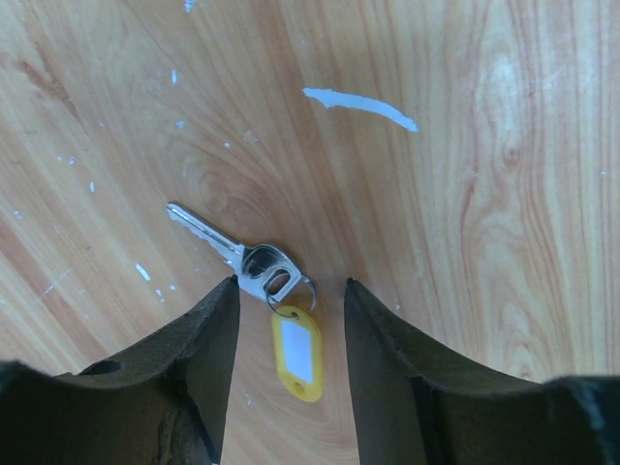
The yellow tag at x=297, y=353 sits 0.162 meters from the camera.
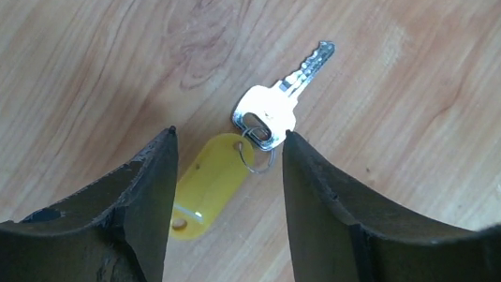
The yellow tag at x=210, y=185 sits 0.159 meters from the camera.
